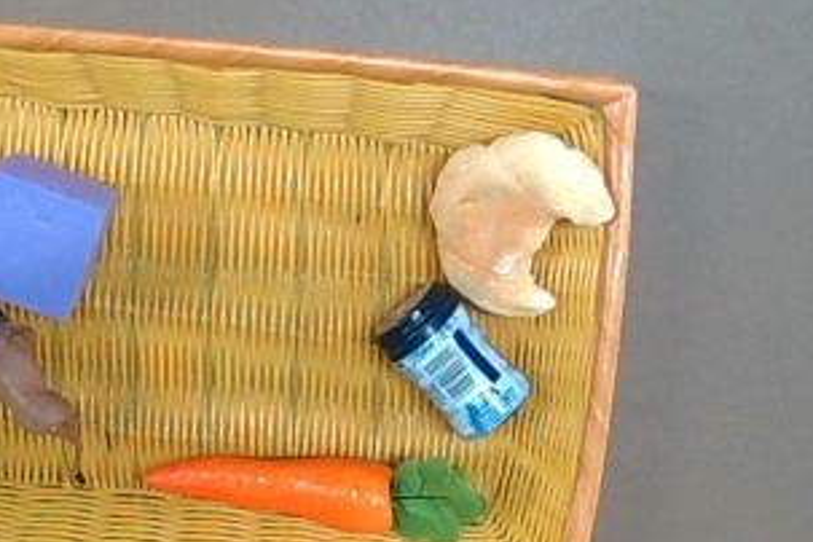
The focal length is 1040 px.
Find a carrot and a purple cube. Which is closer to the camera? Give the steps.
Carrot: at (342, 495), depth ≈ 57.5 cm
Purple cube: at (38, 226), depth ≈ 50.9 cm
Compare the depths: 50.9 < 57.5
Answer: purple cube
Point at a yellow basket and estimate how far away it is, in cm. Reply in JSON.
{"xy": [272, 173], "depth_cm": 56.1}
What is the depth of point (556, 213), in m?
0.505
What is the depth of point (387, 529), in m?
0.577
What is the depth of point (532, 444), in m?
0.577
